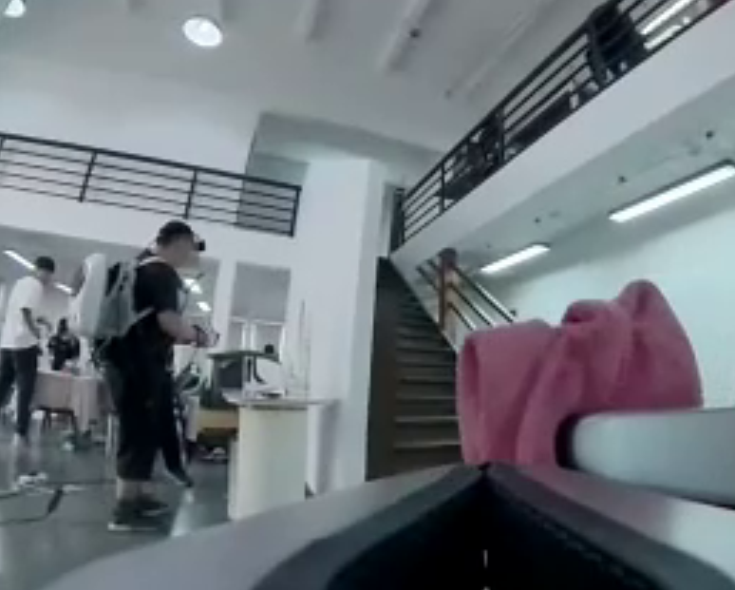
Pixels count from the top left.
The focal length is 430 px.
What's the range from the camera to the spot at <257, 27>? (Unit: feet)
approximately 20.1 ft
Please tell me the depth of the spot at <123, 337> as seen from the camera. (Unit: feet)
approximately 7.1 ft
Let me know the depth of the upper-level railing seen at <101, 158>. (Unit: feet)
approximately 18.3 ft
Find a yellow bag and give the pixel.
no yellow bag in view
